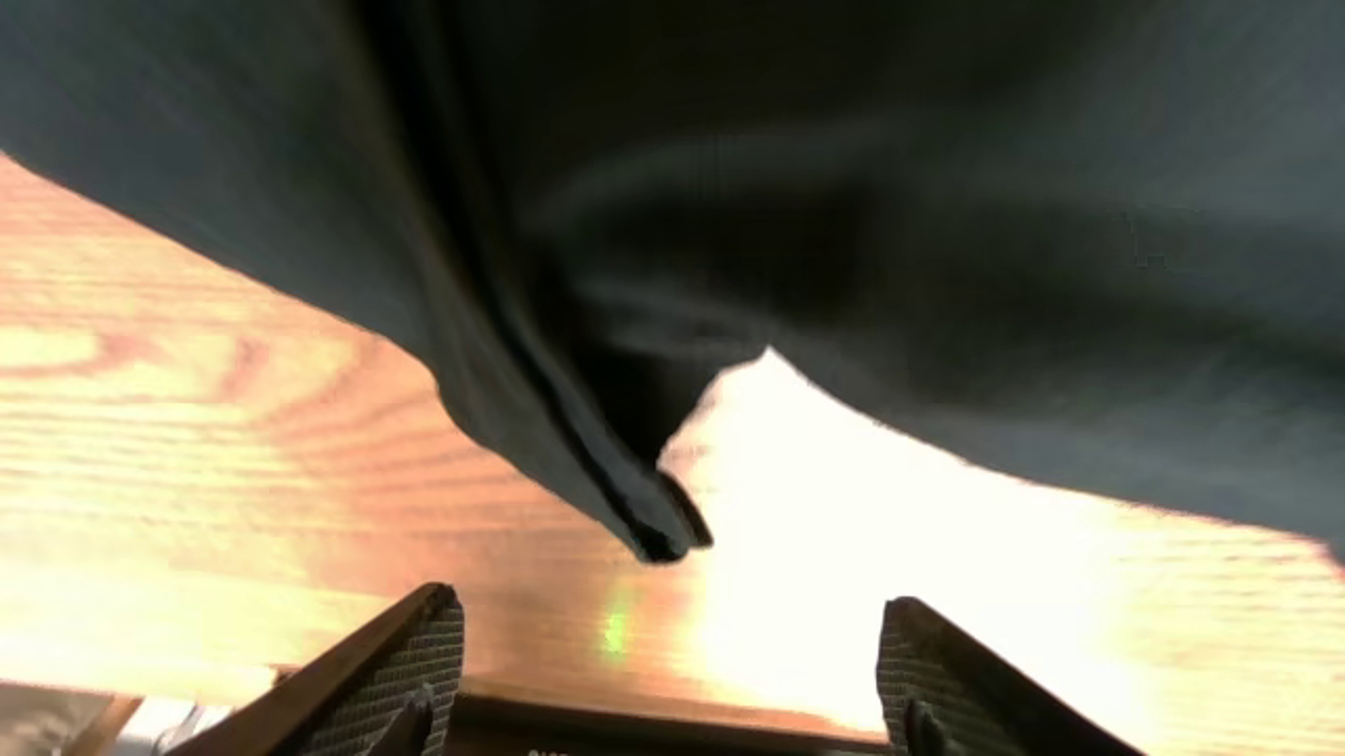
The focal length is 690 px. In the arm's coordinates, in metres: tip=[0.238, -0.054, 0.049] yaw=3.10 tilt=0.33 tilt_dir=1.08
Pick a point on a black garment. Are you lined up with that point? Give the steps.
Black garment: at (988, 198)
Going straight down, the gripper lands at: (715, 344)
Offset right in the image ≈ 0.044 m
Offset up in the image ≈ 0.036 m
Image right, in the arm's axes = (cos(yaw), sin(yaw)) = (cos(3.10), sin(3.10)) = (-0.999, 0.042)
Image up, in the arm's axes = (-sin(yaw), cos(yaw)) = (-0.042, -0.999)
Move = offset right × image right + offset up × image up = 0.044 × (-0.999, 0.042) + 0.036 × (-0.042, -0.999) = (-0.045, -0.034) m
Target = tip + move = (0.238, -0.054) + (-0.045, -0.034) = (0.193, -0.088) m
Length of the move = √((-0.045)² + (-0.034)²) = 0.056 m
Lined up (within 0.02 m)? 0.056 ≥ 0.02, so no
